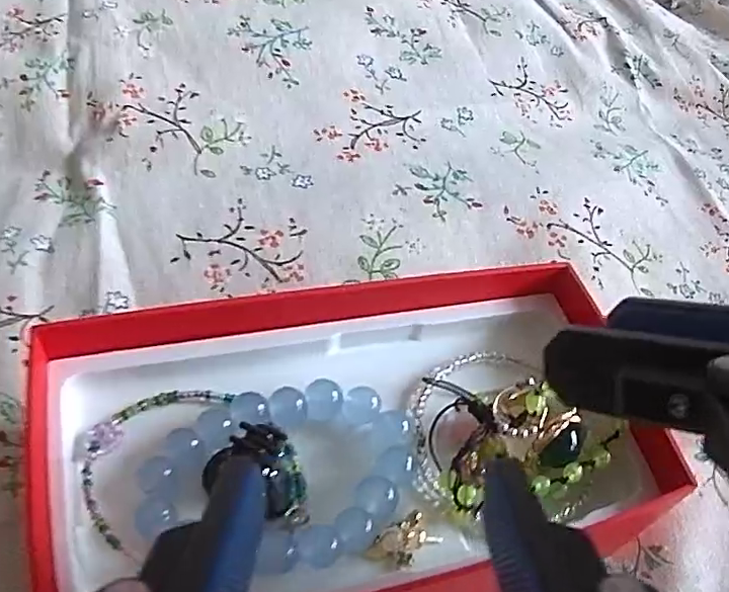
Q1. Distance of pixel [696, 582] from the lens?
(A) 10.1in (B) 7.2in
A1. B

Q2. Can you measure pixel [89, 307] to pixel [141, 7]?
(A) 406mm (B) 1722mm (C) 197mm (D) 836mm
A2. C

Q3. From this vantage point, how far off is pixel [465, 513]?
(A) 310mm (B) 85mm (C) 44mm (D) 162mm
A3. D

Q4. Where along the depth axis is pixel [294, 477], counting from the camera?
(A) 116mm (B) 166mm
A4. B

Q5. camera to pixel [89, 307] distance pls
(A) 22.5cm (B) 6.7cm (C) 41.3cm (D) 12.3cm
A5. A

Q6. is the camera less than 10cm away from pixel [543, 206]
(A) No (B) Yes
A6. A

